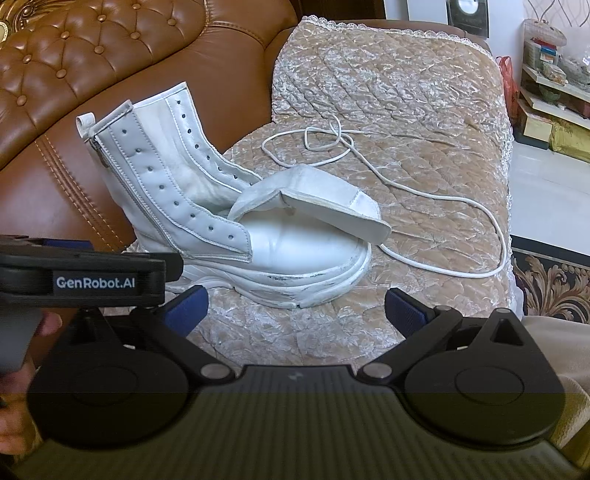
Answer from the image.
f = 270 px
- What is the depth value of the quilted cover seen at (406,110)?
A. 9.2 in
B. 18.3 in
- B.
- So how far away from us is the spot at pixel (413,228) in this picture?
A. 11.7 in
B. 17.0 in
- A.
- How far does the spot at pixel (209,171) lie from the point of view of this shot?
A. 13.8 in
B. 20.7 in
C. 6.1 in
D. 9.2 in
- D.
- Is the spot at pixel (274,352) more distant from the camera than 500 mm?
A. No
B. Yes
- A.
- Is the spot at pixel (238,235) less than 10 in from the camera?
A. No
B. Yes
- B.
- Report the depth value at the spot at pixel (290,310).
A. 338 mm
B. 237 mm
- B.
